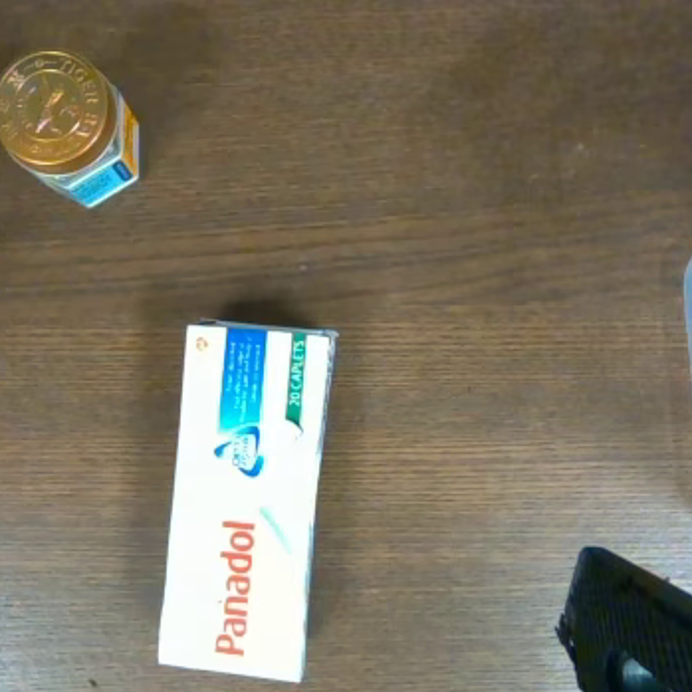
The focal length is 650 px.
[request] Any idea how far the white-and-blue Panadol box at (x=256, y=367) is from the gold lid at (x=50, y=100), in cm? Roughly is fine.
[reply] Straight line: 11 cm.
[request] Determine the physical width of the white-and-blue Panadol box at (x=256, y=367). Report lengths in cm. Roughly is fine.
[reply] Maybe 5 cm.
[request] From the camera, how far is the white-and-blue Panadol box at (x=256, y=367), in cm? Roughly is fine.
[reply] I'd estimate 22 cm.
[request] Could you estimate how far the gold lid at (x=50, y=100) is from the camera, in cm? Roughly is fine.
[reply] About 21 cm.
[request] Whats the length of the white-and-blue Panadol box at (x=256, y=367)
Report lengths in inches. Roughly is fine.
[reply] I'd put the white-and-blue Panadol box at (x=256, y=367) at 5 in.
